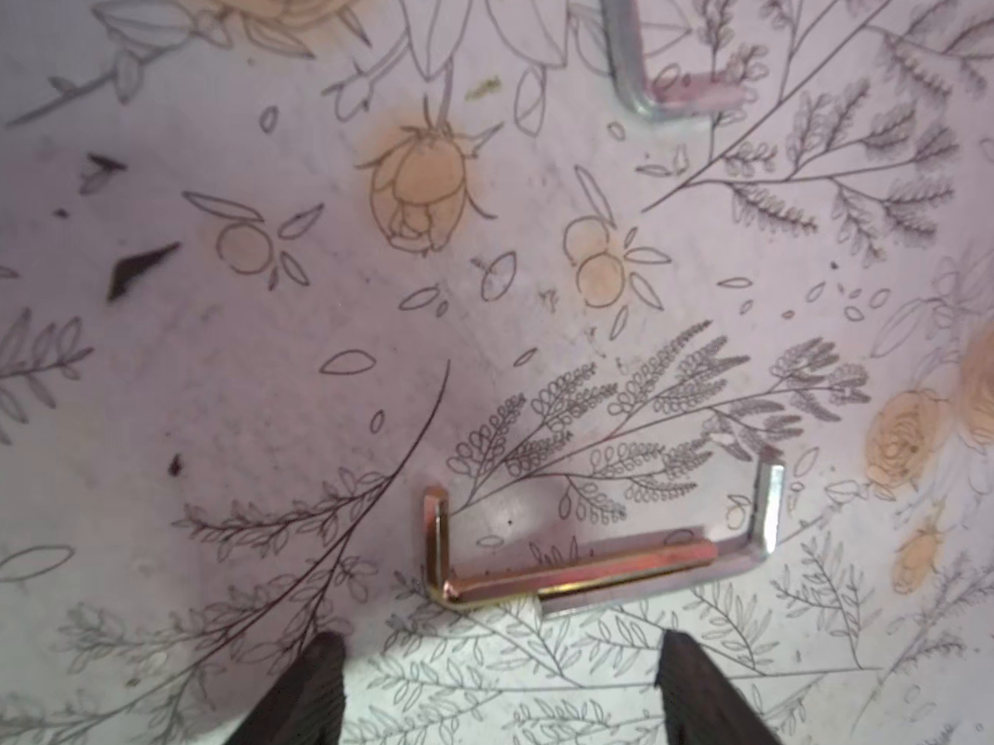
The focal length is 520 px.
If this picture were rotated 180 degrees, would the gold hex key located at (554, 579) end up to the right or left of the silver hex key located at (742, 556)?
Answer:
right
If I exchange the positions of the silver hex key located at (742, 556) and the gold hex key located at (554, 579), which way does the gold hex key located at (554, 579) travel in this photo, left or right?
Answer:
right
